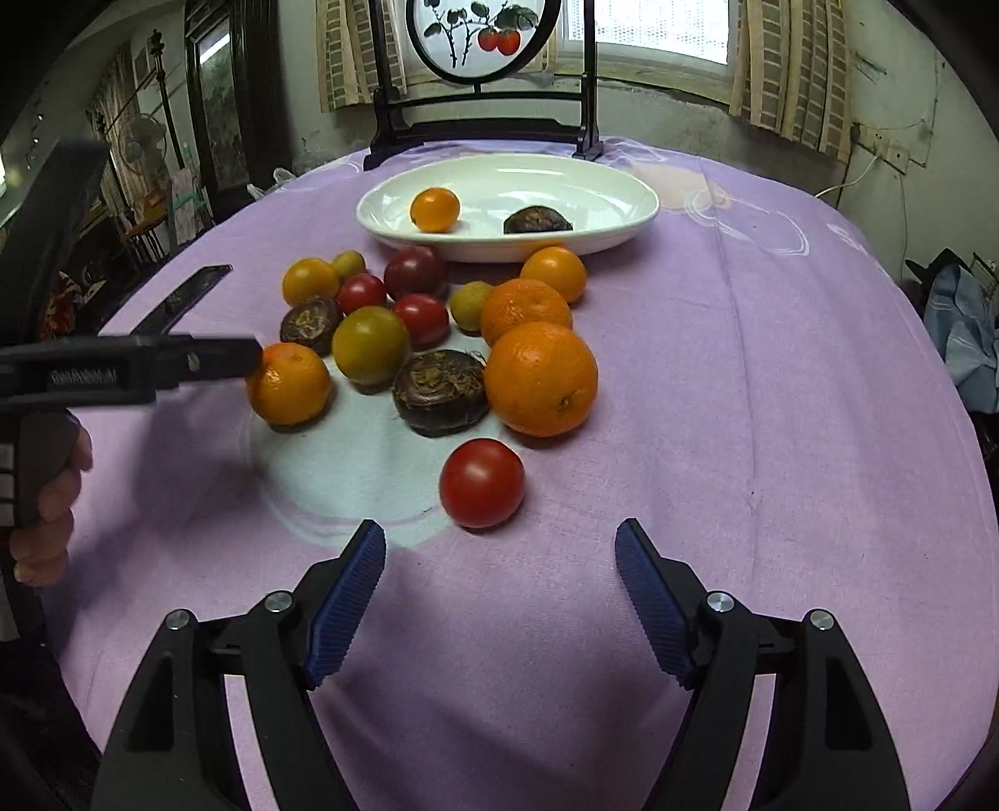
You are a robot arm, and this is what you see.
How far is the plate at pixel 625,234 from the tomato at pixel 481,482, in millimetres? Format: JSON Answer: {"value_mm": 197}
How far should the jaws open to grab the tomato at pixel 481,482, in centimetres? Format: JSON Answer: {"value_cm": 2.9}
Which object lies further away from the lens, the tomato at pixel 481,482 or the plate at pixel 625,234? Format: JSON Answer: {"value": "plate"}
